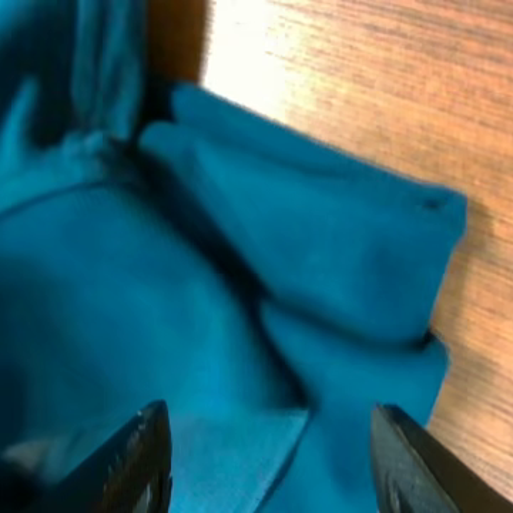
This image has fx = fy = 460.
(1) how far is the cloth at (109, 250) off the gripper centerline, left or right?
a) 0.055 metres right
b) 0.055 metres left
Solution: b
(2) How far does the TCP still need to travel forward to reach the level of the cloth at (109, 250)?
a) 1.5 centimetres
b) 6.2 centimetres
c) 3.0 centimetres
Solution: b
